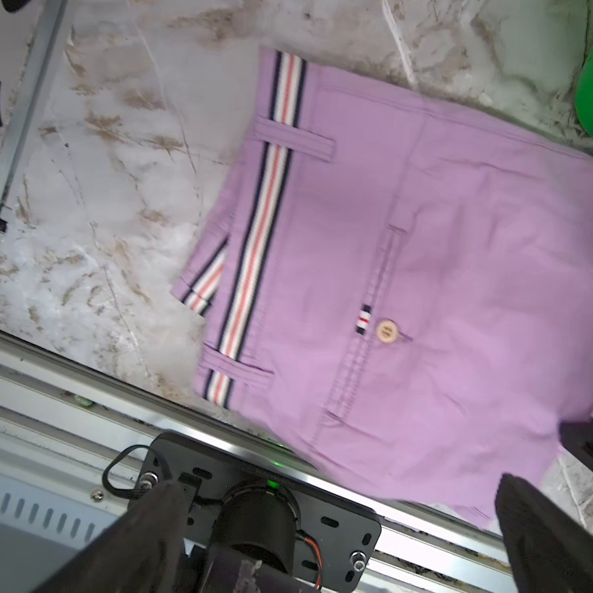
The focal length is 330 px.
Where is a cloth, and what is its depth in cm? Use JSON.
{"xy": [423, 250], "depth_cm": 23.3}
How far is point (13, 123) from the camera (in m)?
0.23
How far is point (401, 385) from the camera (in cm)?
24.2
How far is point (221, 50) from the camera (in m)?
0.23
